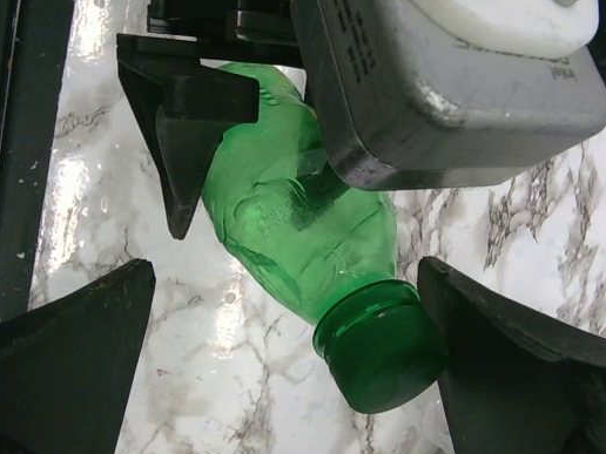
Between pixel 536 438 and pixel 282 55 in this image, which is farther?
pixel 282 55

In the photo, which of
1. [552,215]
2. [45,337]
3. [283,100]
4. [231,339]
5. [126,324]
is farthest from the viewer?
[552,215]

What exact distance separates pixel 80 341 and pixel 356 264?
0.070 m

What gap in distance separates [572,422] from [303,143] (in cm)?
10.1

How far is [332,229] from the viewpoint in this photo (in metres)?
0.130

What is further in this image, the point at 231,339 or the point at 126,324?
the point at 231,339

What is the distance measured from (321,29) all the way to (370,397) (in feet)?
0.273

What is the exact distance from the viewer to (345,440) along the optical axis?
44.7 cm

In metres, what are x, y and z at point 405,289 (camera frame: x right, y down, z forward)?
(0.026, 0.016, 0.117)

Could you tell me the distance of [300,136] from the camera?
0.471 ft

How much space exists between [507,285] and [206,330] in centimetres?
28.2

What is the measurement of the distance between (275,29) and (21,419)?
9.4 centimetres

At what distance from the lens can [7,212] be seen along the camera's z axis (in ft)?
1.114

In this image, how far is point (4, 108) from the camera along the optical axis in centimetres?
31.7

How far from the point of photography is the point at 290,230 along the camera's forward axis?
0.133m

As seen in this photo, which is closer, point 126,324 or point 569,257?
point 126,324

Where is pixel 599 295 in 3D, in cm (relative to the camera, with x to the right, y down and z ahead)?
(30.1, 6.9, 46.7)

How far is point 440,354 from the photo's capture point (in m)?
0.112

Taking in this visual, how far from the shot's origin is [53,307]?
10.3 cm

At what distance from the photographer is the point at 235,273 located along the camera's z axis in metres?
0.380

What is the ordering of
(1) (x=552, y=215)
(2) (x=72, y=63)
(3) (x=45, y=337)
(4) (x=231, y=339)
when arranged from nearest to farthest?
(3) (x=45, y=337), (2) (x=72, y=63), (4) (x=231, y=339), (1) (x=552, y=215)

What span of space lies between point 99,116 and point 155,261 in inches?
4.58

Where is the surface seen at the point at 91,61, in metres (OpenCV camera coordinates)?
(-0.149, -0.116, 0.317)
